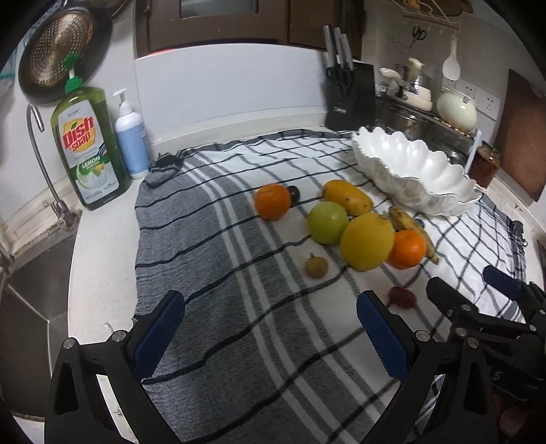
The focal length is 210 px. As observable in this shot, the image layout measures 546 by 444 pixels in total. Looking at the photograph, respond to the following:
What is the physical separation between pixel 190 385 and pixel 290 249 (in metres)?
0.174

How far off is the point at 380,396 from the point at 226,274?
19.3cm

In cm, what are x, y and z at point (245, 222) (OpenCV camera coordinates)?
(-3.2, -1.2, 26.8)

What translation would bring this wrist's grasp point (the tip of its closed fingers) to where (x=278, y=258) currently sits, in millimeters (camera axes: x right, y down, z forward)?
(9, -6, 98)

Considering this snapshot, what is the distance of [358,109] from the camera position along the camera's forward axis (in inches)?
19.29

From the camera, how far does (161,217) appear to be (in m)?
0.272

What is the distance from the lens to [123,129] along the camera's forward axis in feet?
0.913

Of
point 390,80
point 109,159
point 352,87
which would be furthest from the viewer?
point 390,80

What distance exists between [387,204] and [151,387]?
38.1 centimetres

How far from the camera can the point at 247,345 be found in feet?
0.521

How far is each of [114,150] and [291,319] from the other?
0.381 m

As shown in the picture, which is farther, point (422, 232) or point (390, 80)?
point (390, 80)

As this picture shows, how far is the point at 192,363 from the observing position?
14.3 cm

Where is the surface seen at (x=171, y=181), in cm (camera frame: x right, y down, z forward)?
(-17.7, -9.1, 34.0)

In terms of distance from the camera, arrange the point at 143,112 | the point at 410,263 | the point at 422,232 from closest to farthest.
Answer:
1. the point at 410,263
2. the point at 422,232
3. the point at 143,112

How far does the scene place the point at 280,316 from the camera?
0.179 meters

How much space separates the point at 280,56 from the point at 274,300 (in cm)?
55.3

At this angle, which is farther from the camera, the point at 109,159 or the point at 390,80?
the point at 390,80

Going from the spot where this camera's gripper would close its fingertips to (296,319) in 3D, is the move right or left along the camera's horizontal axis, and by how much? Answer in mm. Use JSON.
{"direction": "right", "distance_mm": 24}

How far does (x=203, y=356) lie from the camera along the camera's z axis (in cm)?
14.9

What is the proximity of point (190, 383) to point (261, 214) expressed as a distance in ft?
0.663

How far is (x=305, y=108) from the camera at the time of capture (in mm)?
545

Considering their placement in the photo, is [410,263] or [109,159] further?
[109,159]

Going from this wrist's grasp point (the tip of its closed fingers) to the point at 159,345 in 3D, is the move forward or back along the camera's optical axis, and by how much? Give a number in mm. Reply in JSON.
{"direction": "back", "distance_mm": 58}

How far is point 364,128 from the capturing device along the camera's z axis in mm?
386

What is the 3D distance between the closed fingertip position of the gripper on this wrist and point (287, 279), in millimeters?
81

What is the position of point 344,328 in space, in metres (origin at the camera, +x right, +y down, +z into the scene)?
(0.068, 0.088, 0.170)
